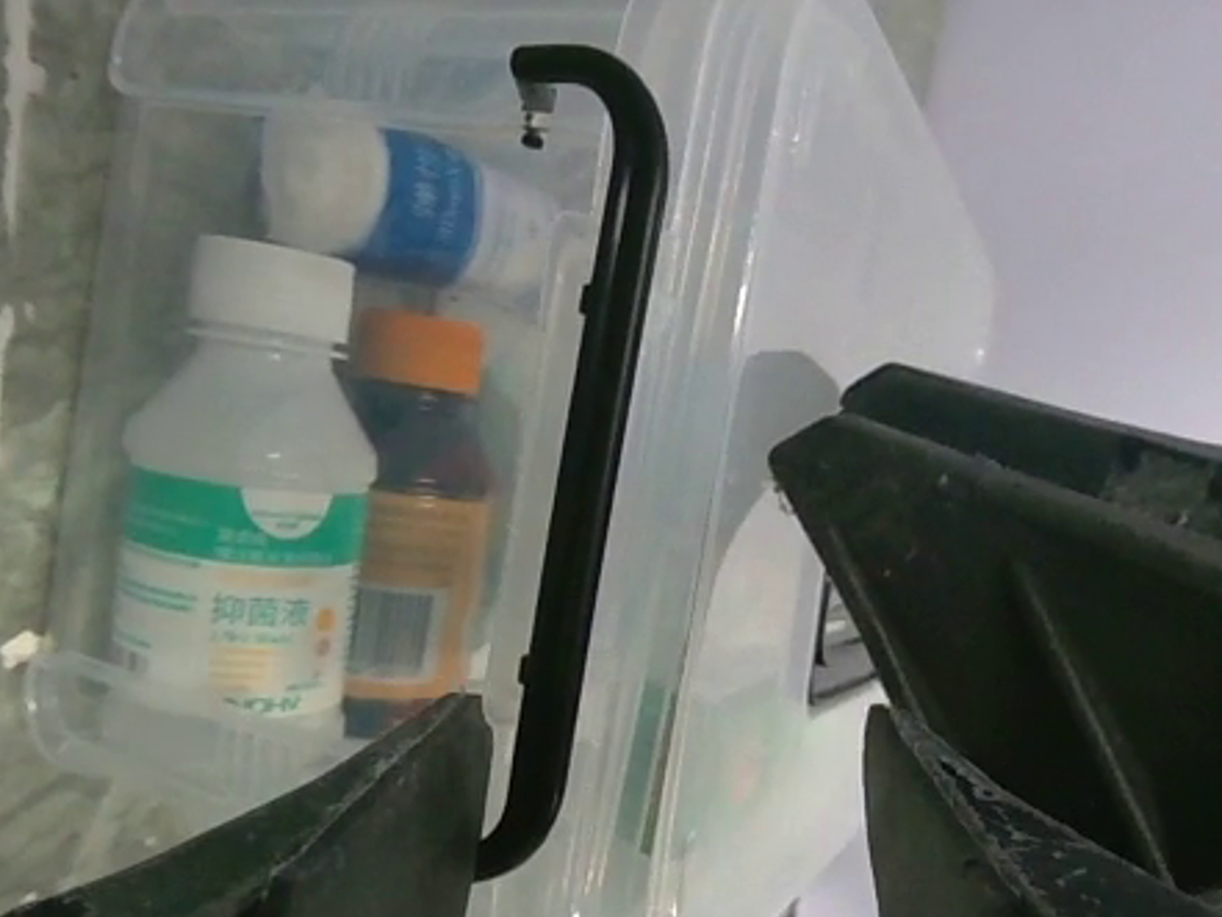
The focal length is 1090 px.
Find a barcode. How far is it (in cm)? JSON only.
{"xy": [394, 644], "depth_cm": 25.1}
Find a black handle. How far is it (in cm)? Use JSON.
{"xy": [616, 297], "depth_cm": 14.1}
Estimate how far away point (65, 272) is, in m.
0.20
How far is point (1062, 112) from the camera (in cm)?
73.3
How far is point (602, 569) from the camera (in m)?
0.15
